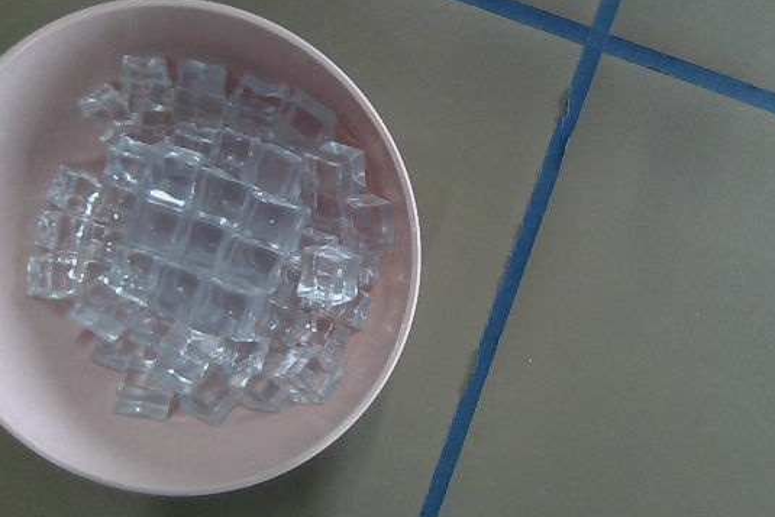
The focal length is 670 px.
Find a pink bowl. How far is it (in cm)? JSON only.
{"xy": [55, 396], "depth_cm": 30.8}
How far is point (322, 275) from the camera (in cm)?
32.0
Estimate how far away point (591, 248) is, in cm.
36.8
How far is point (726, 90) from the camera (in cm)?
36.2
